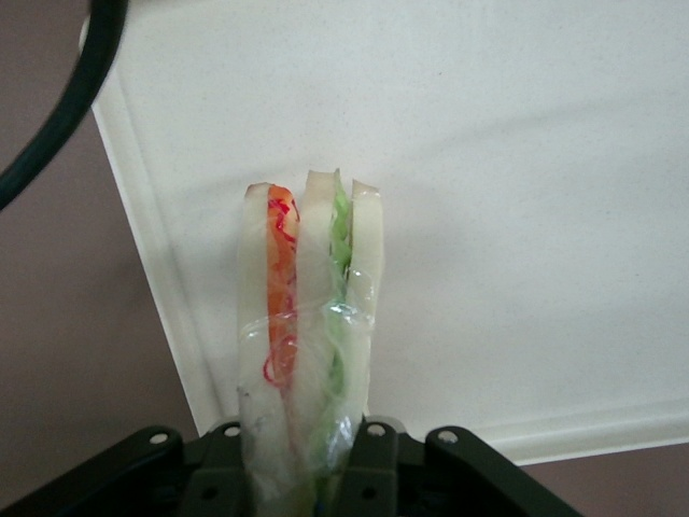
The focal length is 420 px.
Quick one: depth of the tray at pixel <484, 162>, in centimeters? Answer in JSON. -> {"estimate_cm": 20}
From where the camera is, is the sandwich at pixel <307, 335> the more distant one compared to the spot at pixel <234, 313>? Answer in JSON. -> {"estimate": false}
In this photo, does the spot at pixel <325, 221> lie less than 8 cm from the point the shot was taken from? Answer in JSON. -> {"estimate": false}
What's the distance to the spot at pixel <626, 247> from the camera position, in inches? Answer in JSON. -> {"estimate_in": 8}
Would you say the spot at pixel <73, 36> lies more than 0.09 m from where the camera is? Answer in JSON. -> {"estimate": true}
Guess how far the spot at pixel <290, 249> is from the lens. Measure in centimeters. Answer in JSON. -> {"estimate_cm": 12}
